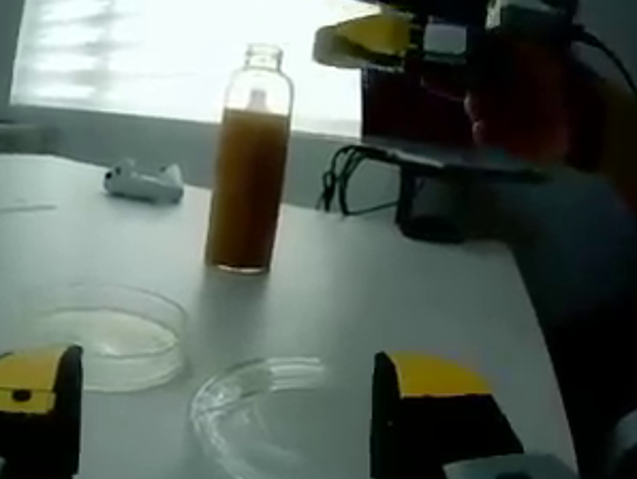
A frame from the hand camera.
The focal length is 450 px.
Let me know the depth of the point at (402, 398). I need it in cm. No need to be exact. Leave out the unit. 10
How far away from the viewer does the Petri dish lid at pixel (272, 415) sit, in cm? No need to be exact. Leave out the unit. 21
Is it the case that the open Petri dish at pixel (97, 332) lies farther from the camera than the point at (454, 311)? No.
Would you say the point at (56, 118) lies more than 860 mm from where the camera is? Yes.
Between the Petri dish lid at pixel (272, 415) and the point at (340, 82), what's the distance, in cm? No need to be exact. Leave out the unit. 127
